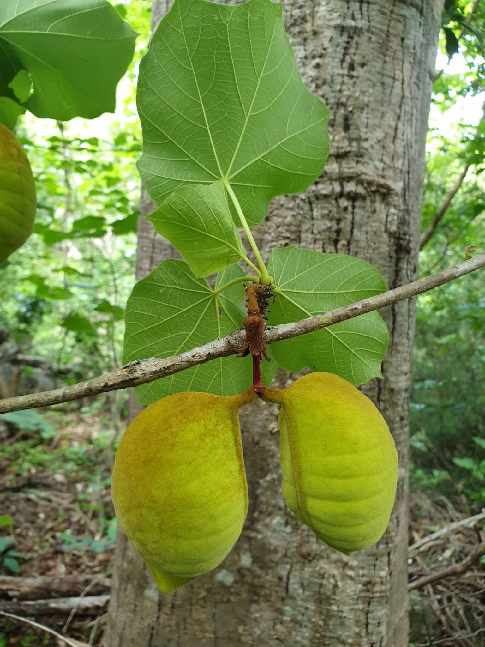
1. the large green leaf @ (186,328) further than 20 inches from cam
no
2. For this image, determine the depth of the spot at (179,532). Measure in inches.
Approximately 8.3 inches.
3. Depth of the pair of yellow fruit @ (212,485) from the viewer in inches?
8.3 inches.
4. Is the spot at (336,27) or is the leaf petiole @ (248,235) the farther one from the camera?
Farther: the spot at (336,27)
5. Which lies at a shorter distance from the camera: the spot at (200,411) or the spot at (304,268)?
The spot at (200,411).
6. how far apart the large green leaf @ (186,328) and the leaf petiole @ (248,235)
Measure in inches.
Roughly 2.9 inches in a straight line.
